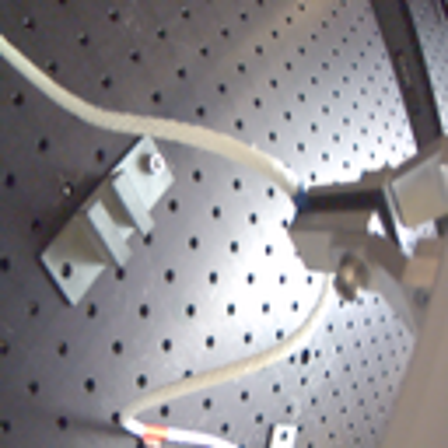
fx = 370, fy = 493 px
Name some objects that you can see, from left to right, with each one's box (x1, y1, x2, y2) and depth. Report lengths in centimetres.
gray metal bracket: [42, 136, 175, 304], 18.9 cm
black metal bar: [371, 0, 444, 150], 45.6 cm

